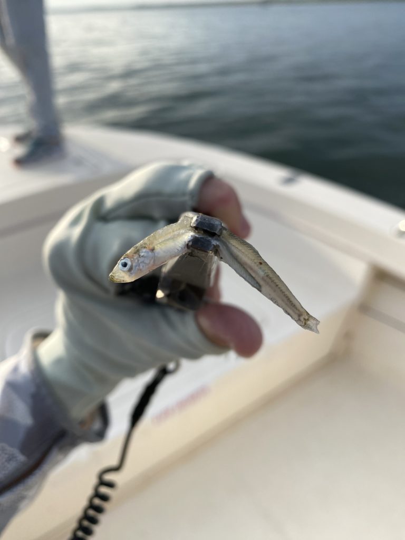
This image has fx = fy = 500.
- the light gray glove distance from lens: 0.273 m
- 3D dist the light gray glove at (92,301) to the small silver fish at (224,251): 0.127 m
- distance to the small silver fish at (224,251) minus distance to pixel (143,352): -0.101 m
